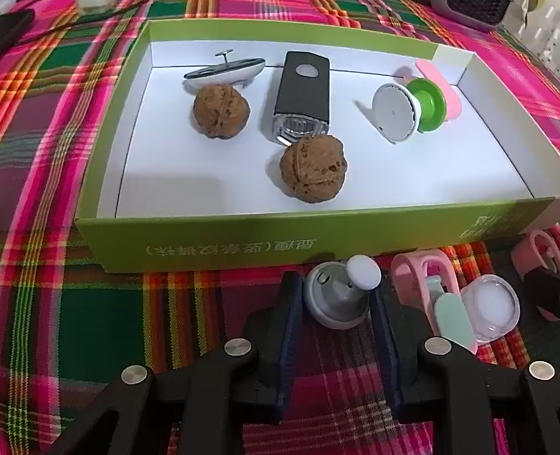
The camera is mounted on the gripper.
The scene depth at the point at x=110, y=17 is 0.24 meters.
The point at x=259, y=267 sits 0.13 meters from the camera.
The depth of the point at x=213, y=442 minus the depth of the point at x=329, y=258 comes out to -0.08 meters.
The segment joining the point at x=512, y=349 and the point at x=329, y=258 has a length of 0.10 meters.
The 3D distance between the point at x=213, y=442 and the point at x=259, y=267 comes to 0.08 meters.
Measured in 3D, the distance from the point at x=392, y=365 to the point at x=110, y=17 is 0.33 meters.
